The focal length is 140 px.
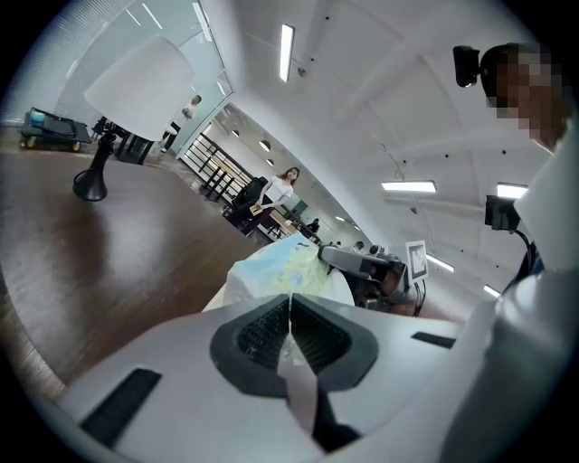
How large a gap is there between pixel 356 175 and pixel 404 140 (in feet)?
5.587

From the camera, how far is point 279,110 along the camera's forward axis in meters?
2.873

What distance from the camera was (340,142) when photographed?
3251 mm

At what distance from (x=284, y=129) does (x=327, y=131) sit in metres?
1.137

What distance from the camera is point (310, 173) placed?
3.418 m

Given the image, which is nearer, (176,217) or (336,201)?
(176,217)

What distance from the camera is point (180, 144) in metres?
2.582

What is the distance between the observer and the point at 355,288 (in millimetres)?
211

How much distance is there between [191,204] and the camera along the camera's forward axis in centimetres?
54.2

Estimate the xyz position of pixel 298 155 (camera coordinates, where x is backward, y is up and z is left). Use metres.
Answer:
(-3.233, 1.855, -0.218)

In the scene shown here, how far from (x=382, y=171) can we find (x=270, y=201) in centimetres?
314.9

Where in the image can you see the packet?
(285, 265)

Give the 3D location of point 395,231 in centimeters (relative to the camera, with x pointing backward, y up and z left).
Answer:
(-434.5, -9.1, -396.1)

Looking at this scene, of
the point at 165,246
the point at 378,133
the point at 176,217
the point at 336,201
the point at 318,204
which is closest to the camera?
the point at 165,246

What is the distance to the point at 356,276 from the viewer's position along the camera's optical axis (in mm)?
175

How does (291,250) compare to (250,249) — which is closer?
(291,250)

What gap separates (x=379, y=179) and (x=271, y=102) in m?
3.618

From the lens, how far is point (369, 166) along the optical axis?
3325 millimetres
